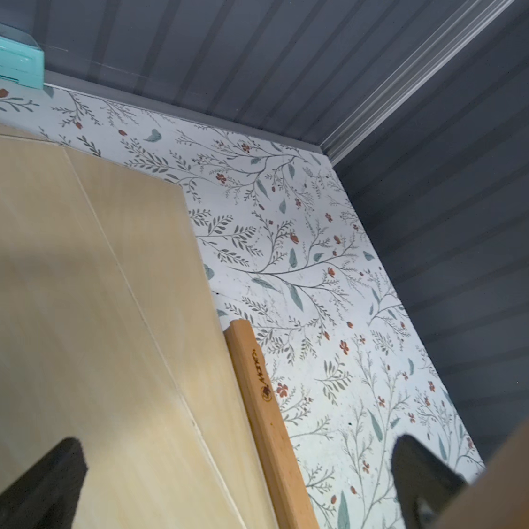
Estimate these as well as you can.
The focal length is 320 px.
Tell me which way, left or right, the TCP should go for the wooden strip near column 299, row 528.
It's right for the wooden strip near column 299, row 528.
What advance is still needed to bring the fingertips level with the wooden strip near column 299, row 528?
Around 4.3 cm to go.
